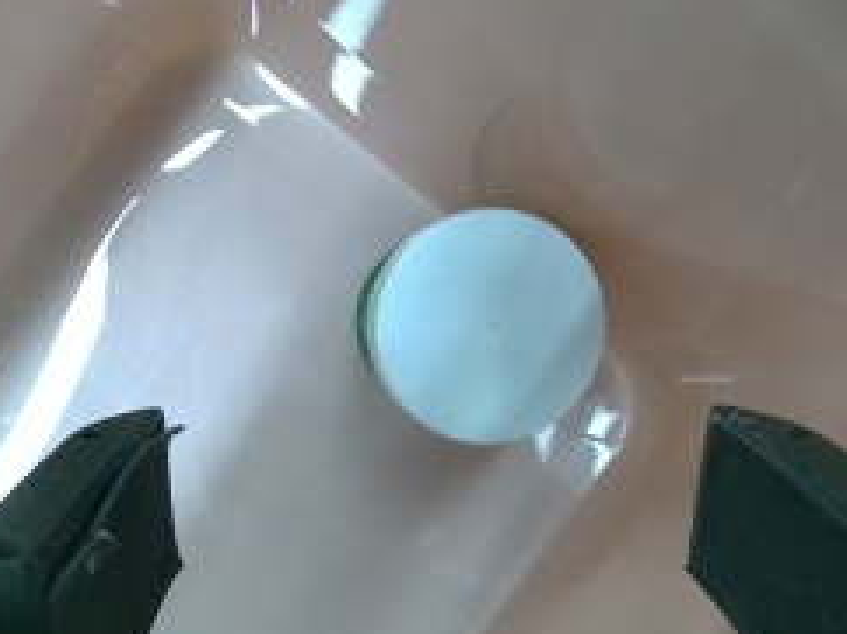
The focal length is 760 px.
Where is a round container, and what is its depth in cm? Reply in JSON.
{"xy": [481, 320], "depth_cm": 13.0}
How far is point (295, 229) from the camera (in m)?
0.178
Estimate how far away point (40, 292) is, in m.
0.172
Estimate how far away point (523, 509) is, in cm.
19.1
